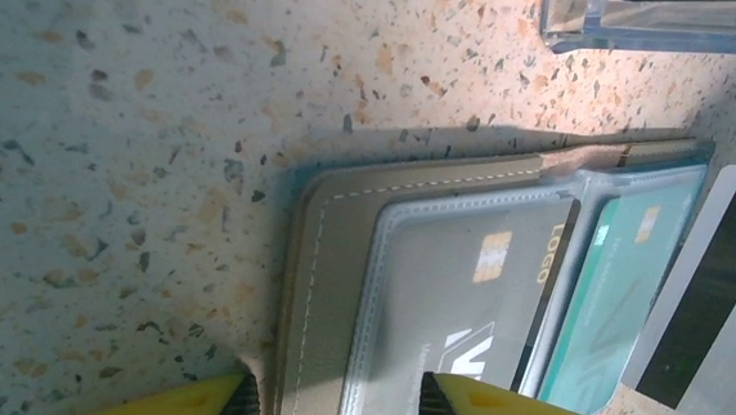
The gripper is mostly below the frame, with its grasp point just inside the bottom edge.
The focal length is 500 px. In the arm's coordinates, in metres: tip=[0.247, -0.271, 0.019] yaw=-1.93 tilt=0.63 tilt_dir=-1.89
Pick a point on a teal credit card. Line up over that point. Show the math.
Teal credit card: pixel (637, 230)
Where the gripper would land: (330, 389)
Gap right in the picture ≈ 0.098 m
Gap up in the picture ≈ 0.007 m
Picture right, in the arm's axes = (cos(yaw), sin(yaw)) = (cos(-1.93), sin(-1.93)) = (-0.352, -0.936)
Picture up, in the arm's axes = (-sin(yaw), cos(yaw)) = (0.936, -0.352)
Move = gap right × picture right + gap up × picture up = 0.098 × (-0.352, -0.936) + 0.007 × (0.936, -0.352) = (-0.028, -0.094) m
Goal = tip + move = (0.247, -0.271) + (-0.028, -0.094) = (0.219, -0.365) m
Length of the move = √((-0.028)² + (-0.094)²) = 0.098 m
Already lined up (within 0.02 m)? 0.098 ≥ 0.02, so no
